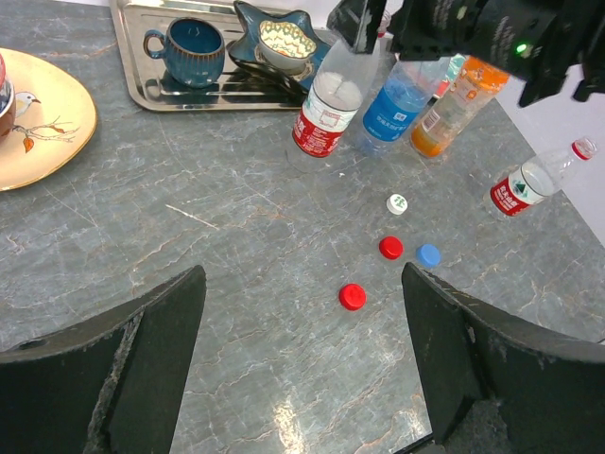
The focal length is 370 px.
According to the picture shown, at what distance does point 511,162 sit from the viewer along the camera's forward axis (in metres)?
0.734

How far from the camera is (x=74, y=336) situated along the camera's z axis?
80 mm

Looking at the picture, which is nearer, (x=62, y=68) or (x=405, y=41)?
(x=405, y=41)

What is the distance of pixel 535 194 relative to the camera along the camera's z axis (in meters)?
0.556

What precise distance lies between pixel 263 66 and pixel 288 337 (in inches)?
15.95

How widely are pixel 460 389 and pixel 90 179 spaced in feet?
1.451

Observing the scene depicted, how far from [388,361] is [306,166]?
275mm

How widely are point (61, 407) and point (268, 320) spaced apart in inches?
13.83

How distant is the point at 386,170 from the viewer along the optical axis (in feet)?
1.941

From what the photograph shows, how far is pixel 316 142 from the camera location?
47.2 cm

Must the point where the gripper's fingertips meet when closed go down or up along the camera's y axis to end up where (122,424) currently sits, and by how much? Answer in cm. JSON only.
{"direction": "down", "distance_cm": 2.6}

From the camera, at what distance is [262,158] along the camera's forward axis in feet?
1.697

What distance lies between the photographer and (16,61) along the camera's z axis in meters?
0.433

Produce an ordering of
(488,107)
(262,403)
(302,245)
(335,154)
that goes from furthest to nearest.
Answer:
(488,107) → (335,154) → (302,245) → (262,403)

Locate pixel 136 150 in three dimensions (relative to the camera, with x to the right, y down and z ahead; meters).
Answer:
(-0.213, -0.096, 0.456)

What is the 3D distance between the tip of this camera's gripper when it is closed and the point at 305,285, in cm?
29.8

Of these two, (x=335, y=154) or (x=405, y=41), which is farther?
(x=335, y=154)

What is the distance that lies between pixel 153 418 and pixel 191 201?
37.0 cm

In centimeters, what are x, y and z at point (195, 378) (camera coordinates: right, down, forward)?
(-10.9, 14.5, 35.4)

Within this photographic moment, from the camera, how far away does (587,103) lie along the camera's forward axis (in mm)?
723

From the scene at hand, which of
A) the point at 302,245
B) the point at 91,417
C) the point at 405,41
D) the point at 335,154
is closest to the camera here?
the point at 91,417

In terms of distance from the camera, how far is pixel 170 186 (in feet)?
1.467

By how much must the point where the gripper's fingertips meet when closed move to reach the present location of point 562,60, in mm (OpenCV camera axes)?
(163, -125, 82)

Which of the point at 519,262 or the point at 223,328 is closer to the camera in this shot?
the point at 223,328

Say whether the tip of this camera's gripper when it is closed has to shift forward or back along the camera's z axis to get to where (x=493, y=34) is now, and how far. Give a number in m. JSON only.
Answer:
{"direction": "forward", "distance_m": 0.094}

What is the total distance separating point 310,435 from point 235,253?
20.7cm

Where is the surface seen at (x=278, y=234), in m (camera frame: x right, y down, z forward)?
(-0.037, 0.007, 0.466)
